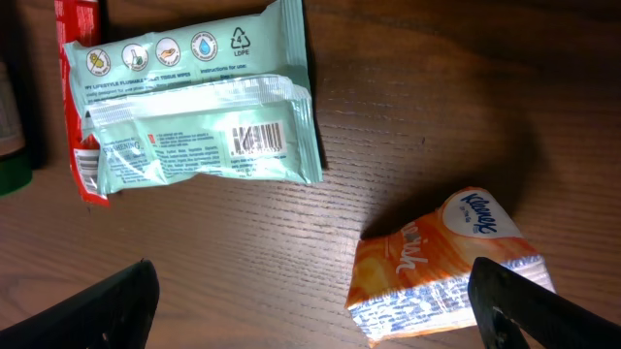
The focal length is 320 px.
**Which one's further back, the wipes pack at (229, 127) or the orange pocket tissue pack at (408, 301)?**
The wipes pack.

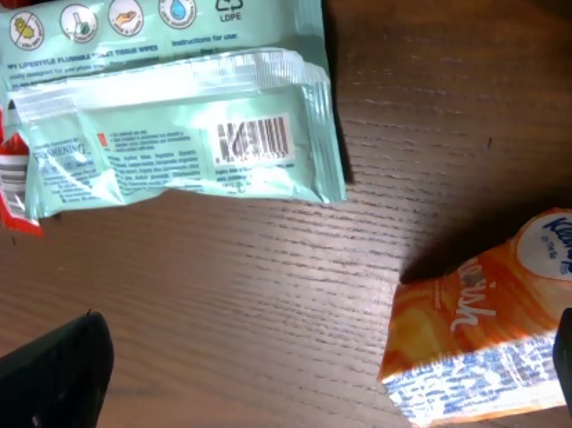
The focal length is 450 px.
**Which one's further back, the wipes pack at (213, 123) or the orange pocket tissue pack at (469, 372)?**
The wipes pack.

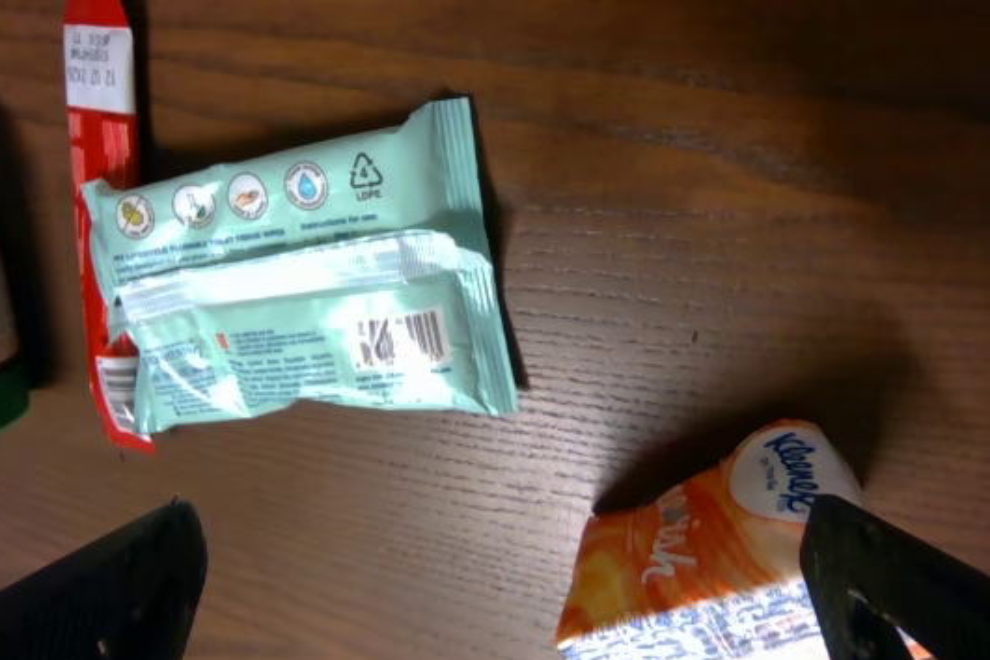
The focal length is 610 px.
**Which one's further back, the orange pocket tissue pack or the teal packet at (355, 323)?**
The teal packet.

